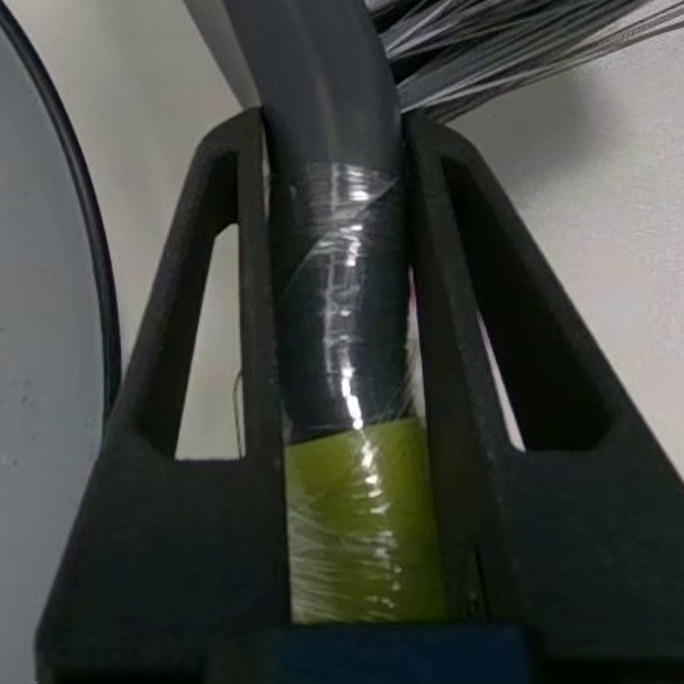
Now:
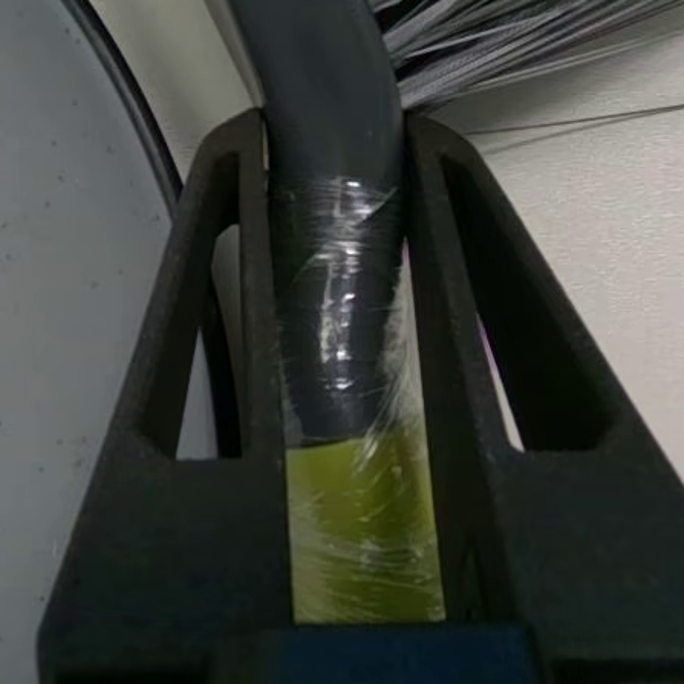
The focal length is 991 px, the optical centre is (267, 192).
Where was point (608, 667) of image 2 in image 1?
on the gripper
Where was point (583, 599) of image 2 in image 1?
on the gripper
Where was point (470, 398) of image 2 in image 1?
on the gripper
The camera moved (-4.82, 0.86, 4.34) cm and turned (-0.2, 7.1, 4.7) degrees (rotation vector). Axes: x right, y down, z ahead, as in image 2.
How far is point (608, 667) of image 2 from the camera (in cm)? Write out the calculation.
In image 1: it moves with the camera, so can't triangulate
Estimated depth ~ 6.6 cm
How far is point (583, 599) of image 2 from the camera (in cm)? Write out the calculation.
In image 1: it moves with the camera, so can't triangulate
Estimated depth ~ 7.0 cm
